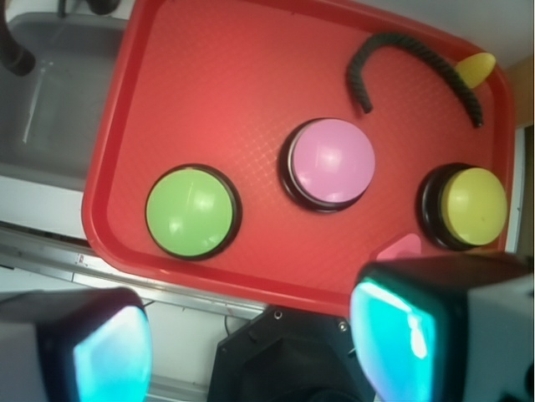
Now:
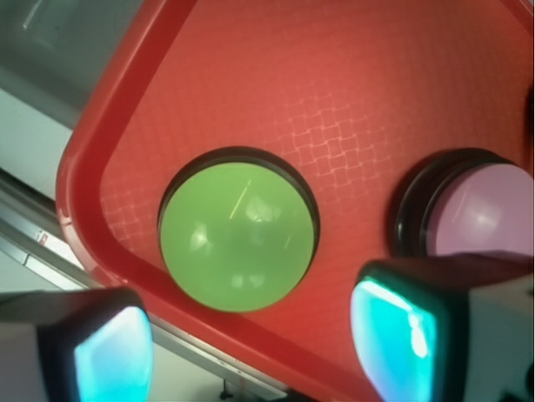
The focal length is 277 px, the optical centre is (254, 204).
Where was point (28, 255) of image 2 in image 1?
[73, 272]
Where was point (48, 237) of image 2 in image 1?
[84, 257]
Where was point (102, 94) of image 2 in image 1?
[96, 164]
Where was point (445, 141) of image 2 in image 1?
[292, 124]
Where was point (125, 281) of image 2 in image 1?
[137, 265]
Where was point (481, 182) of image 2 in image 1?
[305, 135]
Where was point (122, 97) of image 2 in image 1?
[107, 164]
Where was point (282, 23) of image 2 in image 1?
[179, 98]
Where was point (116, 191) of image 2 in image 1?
[117, 218]
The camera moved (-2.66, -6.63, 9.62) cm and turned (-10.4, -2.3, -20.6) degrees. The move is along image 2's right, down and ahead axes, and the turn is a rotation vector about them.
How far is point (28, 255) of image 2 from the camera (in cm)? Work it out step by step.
Match in image 1: (73, 272)
Lens distortion: too large to triangulate
Depth by eye ≈ 14.2 cm
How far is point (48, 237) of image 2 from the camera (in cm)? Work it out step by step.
Match in image 1: (84, 257)
Lens distortion: too large to triangulate
Depth by eye ≈ 14.1 cm
